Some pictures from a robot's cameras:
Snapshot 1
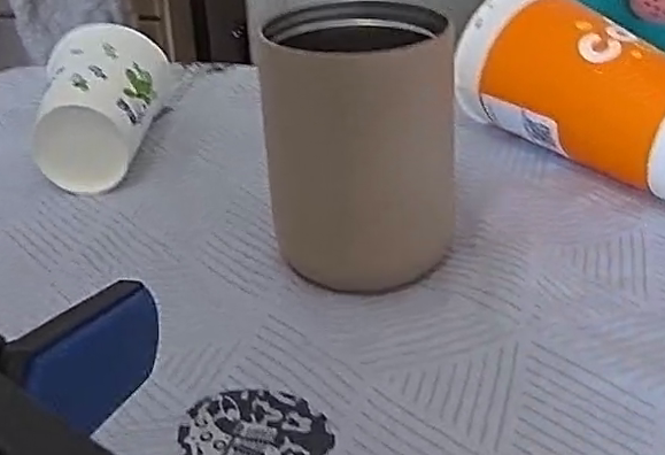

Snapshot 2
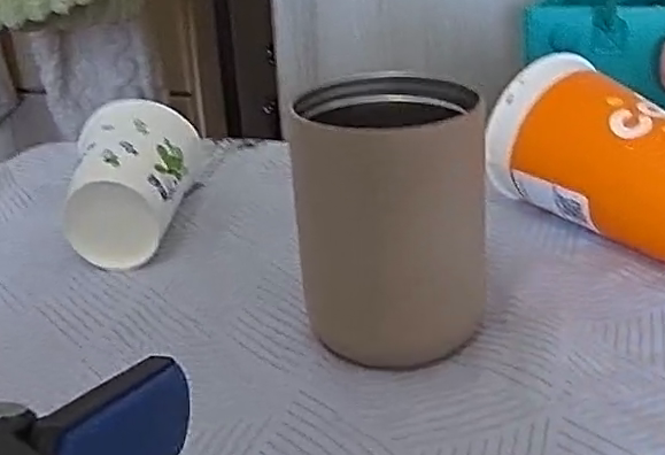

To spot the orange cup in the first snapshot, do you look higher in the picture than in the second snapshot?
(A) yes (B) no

A

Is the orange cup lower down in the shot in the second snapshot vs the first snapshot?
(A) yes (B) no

A

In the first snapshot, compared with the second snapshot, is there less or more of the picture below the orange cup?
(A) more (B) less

A

